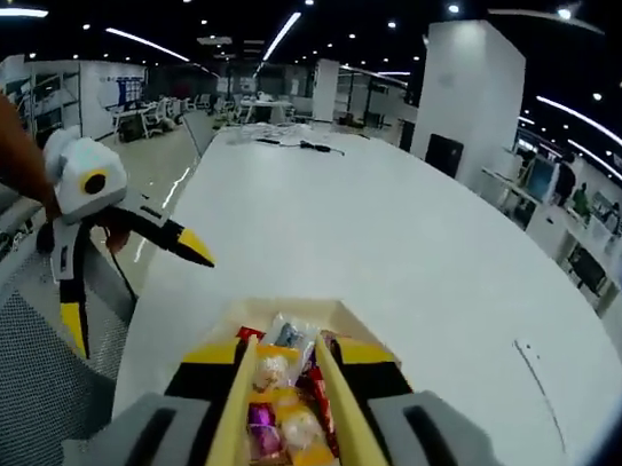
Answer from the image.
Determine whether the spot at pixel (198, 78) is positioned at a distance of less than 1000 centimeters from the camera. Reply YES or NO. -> YES.
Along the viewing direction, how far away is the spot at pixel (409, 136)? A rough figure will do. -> 319 centimeters.
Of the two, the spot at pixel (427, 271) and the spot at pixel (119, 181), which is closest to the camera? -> The spot at pixel (119, 181).
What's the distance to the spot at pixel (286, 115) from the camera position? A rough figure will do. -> 512 centimeters.
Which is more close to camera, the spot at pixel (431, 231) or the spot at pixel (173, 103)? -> The spot at pixel (431, 231).
